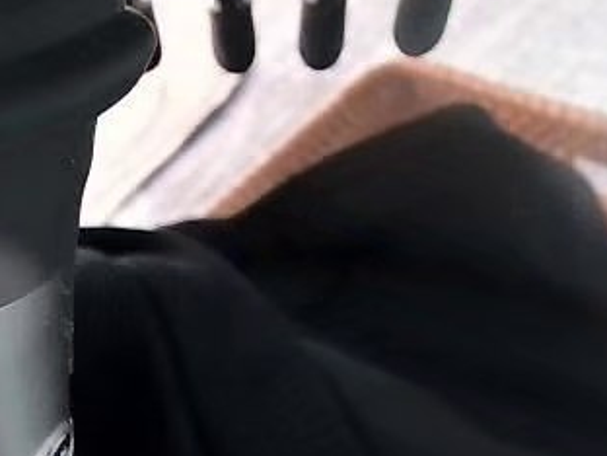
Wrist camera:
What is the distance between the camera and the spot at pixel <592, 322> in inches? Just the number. 9.8
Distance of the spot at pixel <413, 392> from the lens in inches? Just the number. 6.6
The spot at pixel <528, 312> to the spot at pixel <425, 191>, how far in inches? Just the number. 2.5
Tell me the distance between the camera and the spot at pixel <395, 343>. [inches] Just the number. 9.3
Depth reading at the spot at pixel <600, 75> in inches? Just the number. 24.1
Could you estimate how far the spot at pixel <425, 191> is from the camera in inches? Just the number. 10.6
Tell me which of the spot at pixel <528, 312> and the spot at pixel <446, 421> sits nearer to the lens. spot at pixel <446, 421>
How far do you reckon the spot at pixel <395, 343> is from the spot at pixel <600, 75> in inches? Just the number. 19.1
